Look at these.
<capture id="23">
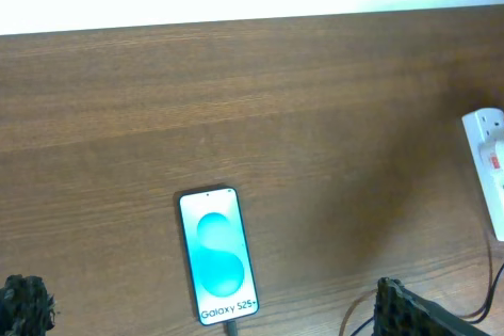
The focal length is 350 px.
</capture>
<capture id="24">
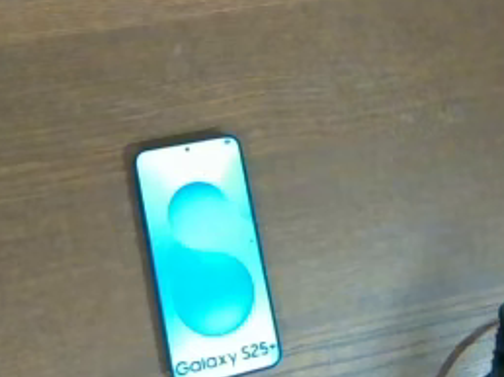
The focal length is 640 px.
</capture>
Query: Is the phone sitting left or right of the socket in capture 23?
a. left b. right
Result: a. left
